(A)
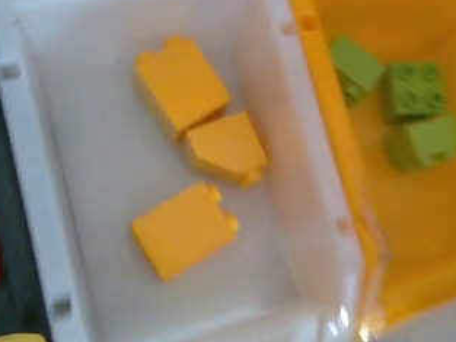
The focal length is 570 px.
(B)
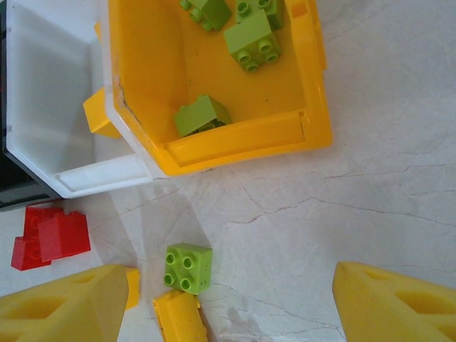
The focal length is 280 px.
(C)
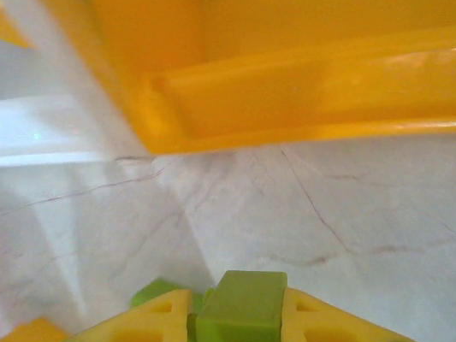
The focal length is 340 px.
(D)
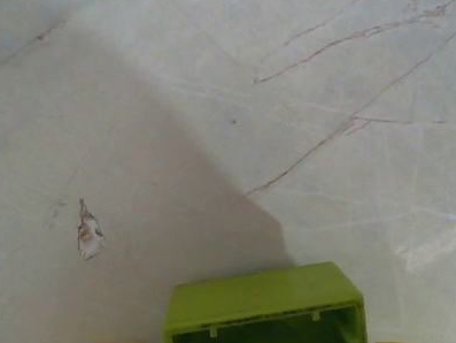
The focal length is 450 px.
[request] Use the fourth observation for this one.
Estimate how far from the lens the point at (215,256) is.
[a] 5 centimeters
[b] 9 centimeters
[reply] [b]
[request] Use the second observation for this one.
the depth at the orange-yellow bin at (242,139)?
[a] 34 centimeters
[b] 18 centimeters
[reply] [b]
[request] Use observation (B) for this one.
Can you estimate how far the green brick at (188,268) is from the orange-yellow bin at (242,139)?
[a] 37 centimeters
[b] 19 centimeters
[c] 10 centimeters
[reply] [c]
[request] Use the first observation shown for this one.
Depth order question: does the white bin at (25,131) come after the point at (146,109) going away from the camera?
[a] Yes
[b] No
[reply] [b]
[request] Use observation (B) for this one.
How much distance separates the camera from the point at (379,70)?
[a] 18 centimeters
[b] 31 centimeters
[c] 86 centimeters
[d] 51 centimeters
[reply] [a]
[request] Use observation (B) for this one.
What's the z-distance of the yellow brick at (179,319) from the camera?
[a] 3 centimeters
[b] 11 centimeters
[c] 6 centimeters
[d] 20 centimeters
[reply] [d]
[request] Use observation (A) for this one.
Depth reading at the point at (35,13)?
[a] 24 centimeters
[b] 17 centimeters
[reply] [a]
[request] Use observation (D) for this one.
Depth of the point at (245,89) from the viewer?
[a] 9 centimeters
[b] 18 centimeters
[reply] [a]
